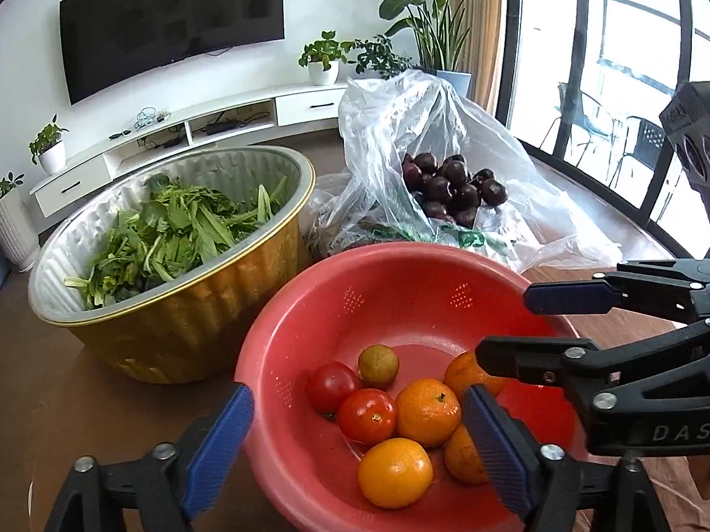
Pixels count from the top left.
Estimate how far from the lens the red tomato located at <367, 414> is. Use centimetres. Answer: The camera is separated from the red tomato located at <367, 414> by 15.2 cm.
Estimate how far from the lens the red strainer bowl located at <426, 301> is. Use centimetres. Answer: The camera is separated from the red strainer bowl located at <426, 301> by 22.3 cm.
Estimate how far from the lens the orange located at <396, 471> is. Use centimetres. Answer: The camera is separated from the orange located at <396, 471> by 13.1 cm.
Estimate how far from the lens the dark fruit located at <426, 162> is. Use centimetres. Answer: The camera is separated from the dark fruit located at <426, 162> by 31.7 cm.
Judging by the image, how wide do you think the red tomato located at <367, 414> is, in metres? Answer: The real-world width of the red tomato located at <367, 414> is close to 0.030 m.
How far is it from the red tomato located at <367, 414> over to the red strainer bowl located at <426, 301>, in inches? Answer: The 3D distance between the red tomato located at <367, 414> and the red strainer bowl located at <426, 301> comes to 4.0 in.
